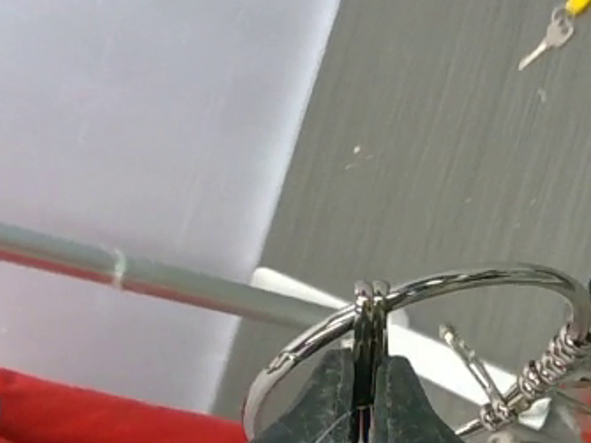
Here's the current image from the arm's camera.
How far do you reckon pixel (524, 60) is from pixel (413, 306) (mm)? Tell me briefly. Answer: Somewhere around 223 millimetres.
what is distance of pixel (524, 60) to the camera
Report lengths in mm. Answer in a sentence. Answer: The camera is 563 millimetres from pixel (524, 60).
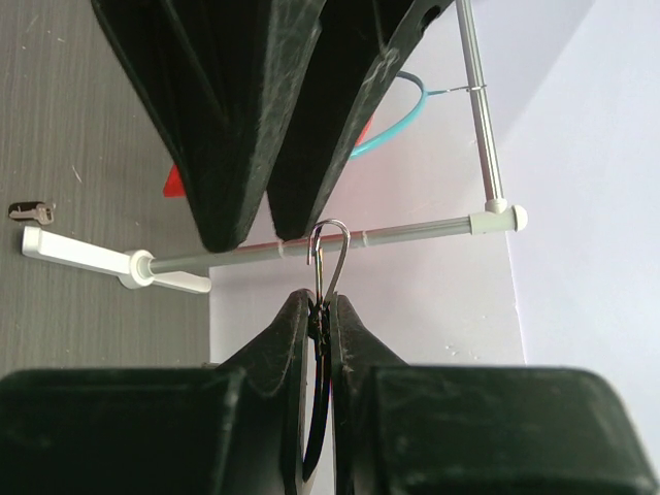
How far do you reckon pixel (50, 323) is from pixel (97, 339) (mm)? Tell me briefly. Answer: Somewhere around 74 millimetres.
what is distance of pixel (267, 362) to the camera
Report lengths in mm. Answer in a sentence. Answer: The camera is 83 millimetres from pixel (267, 362).
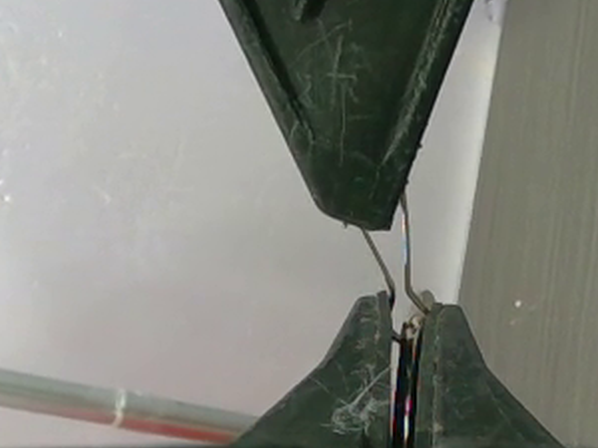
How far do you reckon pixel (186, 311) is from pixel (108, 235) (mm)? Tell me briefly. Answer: Somewhere around 99 millimetres.
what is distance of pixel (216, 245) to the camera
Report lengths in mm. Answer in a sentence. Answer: The camera is 771 millimetres from pixel (216, 245).
